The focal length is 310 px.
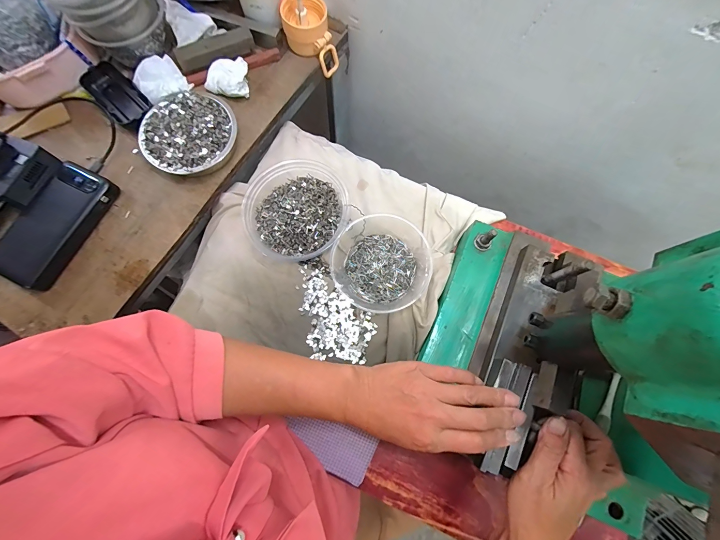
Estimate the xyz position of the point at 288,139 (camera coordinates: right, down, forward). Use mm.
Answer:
(-110, -200, 479)

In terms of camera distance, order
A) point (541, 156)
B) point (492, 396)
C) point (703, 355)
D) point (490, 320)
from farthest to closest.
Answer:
point (541, 156) > point (490, 320) > point (492, 396) > point (703, 355)

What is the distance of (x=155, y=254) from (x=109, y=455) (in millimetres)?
270

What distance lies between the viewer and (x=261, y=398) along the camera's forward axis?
273mm

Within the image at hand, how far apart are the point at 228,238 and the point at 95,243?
0.511 feet

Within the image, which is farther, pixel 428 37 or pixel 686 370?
pixel 428 37

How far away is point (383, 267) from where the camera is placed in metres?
0.400

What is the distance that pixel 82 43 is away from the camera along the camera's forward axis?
39.8cm

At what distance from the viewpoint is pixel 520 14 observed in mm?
360

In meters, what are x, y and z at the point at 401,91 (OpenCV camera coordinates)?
(0.073, -0.318, 0.554)

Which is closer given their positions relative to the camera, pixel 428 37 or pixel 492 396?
pixel 492 396

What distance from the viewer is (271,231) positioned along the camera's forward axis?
39.3 centimetres

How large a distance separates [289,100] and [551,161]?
42.5 cm

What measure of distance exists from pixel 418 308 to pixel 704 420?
0.840ft

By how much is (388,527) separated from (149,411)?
432 mm

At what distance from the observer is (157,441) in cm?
21.2

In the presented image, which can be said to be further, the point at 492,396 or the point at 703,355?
the point at 492,396

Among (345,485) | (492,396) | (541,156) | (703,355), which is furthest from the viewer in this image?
(541,156)

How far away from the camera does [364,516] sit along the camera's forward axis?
451 mm

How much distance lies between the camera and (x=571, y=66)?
0.372 metres

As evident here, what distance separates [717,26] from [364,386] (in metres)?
0.467

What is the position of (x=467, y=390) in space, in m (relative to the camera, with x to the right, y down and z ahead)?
(0.094, 0.105, 0.272)

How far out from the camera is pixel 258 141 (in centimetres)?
44.1
